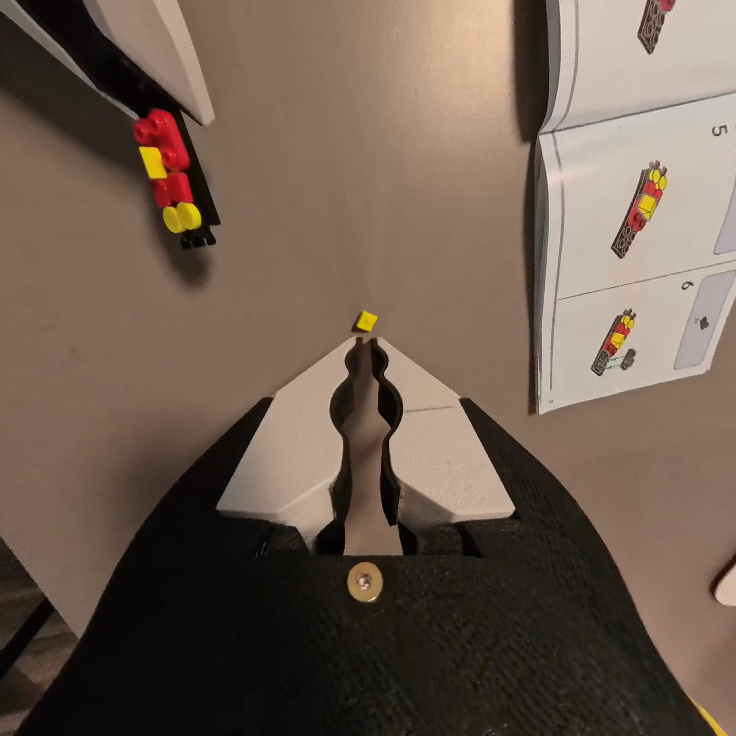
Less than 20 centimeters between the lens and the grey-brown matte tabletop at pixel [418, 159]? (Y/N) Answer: Y
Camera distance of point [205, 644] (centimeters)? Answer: 4.4 centimeters
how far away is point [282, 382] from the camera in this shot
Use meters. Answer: 0.159 meters
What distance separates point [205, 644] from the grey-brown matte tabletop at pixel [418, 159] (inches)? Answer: 6.3 inches
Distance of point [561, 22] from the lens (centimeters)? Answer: 10.5 centimeters
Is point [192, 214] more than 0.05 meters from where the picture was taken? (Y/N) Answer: Y
